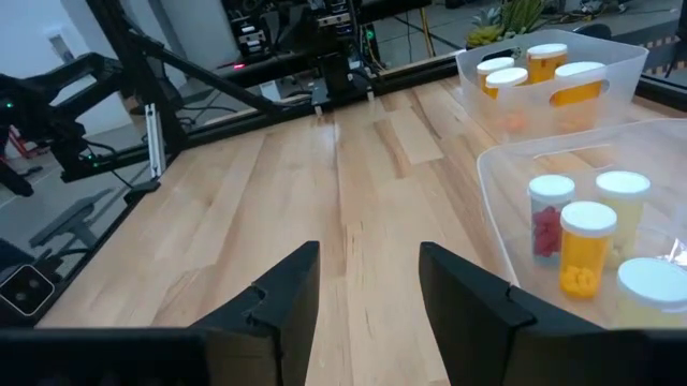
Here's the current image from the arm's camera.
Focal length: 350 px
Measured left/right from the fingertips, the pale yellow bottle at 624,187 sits 164 millimetres right.
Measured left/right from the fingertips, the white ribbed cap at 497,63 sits 195 millimetres right.
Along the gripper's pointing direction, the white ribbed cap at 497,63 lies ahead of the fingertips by 392 millimetres.
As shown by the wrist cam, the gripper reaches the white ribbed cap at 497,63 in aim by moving up.
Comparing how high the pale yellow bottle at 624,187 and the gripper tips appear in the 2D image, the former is higher.
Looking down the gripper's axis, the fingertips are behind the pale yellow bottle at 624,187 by 105 millimetres.
